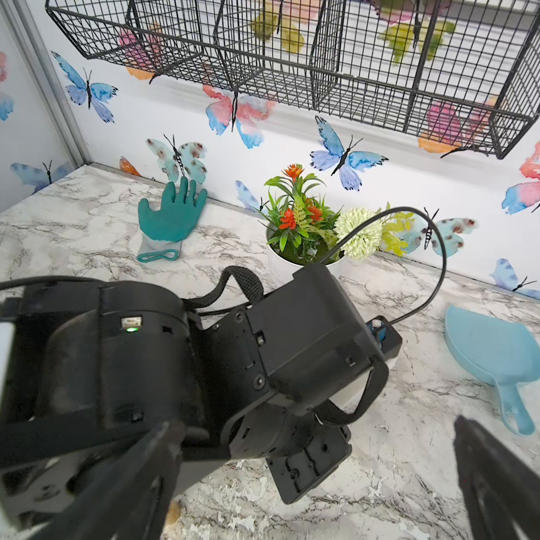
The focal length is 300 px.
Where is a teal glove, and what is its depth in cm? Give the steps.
Position in the image: (167, 223)
Opposite edges: (142, 231), (206, 191)
Size in pixels = sqrt((206 - 142)^2 + (231 - 191)^2) = 75 px
True size ≈ 15.1 cm
Distance = focal length * true size / size in pixels = 300 * 15.1 / 75 = 60.4 cm
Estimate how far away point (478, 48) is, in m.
0.375
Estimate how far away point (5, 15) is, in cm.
54.0
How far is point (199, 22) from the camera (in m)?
0.445
